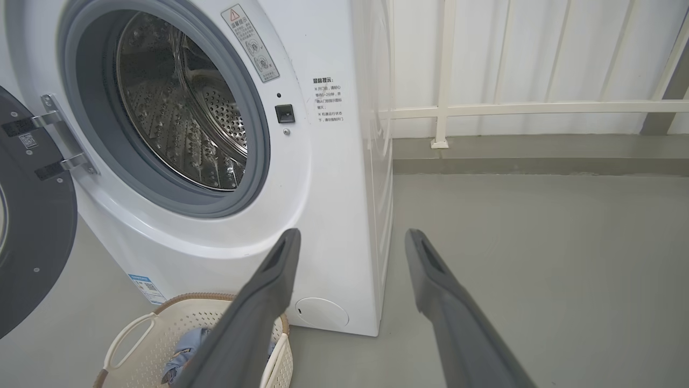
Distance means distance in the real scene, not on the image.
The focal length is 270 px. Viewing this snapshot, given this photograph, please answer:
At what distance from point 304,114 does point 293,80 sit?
0.04 metres

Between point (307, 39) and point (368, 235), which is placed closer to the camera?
point (307, 39)

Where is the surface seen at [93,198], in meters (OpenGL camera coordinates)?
(-0.445, -0.007, -0.456)

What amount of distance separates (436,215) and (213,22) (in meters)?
0.75

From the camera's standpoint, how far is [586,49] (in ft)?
2.76

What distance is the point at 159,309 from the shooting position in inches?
18.94

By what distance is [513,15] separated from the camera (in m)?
0.85

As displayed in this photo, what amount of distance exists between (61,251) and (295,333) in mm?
434

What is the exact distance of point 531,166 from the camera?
960 millimetres

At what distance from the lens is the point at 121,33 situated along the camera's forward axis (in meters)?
0.37

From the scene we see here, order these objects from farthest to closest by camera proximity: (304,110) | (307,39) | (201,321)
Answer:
(201,321), (304,110), (307,39)

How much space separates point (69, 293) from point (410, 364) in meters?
0.95

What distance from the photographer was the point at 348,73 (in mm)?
258

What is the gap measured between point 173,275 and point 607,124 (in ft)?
4.96

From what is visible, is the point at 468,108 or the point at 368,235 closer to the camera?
the point at 368,235

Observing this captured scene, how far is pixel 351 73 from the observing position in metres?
0.26

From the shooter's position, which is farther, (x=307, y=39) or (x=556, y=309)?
(x=556, y=309)

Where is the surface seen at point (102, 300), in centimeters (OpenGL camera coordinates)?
(-65.0, -28.8, -68.9)

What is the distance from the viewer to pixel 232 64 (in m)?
0.29

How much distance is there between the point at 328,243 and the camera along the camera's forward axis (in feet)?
1.28

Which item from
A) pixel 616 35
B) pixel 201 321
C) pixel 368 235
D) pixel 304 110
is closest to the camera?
pixel 304 110

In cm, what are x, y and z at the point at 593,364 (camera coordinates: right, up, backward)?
(43.4, -29.5, -42.9)

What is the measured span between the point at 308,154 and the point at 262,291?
0.28m
